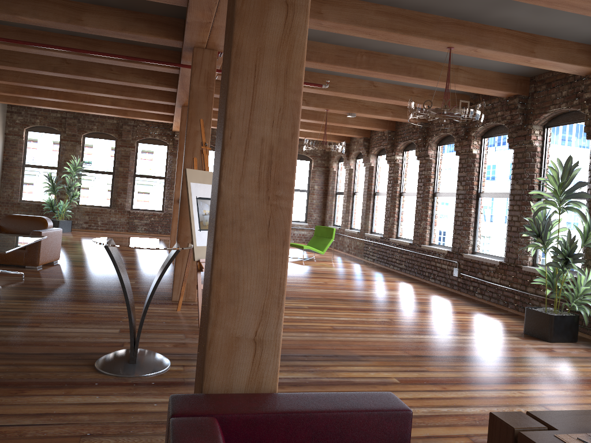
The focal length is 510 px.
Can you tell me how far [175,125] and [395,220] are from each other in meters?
6.32

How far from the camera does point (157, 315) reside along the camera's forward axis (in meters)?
5.38

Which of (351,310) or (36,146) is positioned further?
(36,146)

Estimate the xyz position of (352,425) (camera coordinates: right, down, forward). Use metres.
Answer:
(0.20, 0.80, 1.79)

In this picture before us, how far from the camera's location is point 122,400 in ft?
10.4

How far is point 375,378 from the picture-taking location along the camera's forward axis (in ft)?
13.0

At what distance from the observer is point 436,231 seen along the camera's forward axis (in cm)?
991

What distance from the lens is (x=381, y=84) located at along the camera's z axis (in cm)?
836

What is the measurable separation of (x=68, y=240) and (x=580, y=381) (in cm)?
1072

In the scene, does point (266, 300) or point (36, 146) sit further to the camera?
point (36, 146)

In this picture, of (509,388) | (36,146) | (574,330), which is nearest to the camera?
(509,388)

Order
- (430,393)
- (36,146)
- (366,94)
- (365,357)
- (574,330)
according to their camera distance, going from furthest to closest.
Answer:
1. (36,146)
2. (366,94)
3. (574,330)
4. (365,357)
5. (430,393)

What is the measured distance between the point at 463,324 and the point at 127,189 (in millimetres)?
11160

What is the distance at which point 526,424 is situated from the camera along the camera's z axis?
1921 millimetres

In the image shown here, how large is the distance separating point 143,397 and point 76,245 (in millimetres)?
8572

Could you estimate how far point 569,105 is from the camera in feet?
21.6

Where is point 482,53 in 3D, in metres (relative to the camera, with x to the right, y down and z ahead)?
(2.06, -1.59, 5.64)

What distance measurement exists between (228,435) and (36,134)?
14725 millimetres

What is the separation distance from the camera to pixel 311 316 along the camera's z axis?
5936 mm

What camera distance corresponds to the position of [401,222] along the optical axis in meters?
11.4

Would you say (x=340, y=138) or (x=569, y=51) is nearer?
(x=569, y=51)

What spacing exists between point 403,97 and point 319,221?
823 centimetres

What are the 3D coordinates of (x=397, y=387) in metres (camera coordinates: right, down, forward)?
(0.76, 1.41, 3.81)
